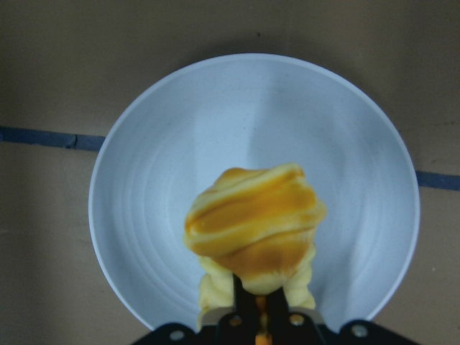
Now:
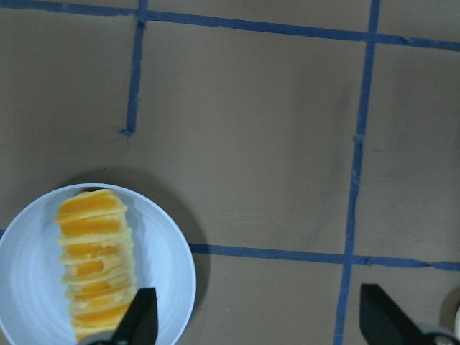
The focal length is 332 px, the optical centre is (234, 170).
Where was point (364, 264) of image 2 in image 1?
out of view
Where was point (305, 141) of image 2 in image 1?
out of view
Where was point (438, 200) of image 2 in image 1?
out of view
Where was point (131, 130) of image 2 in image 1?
out of view
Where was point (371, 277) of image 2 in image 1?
out of view
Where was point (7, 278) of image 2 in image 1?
[108, 211]
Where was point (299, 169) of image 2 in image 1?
out of view
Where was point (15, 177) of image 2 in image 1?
[108, 46]
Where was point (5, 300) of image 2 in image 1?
[107, 243]
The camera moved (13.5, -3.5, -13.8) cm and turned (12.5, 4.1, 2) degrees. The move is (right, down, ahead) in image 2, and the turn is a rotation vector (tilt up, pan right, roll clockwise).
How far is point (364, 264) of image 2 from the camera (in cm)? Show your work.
Match in image 1: out of view, so can't triangulate
Depth by eye ≈ 36.5 cm
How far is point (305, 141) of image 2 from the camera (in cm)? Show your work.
Match in image 1: out of view, so can't triangulate
Depth by eye ≈ 35.7 cm
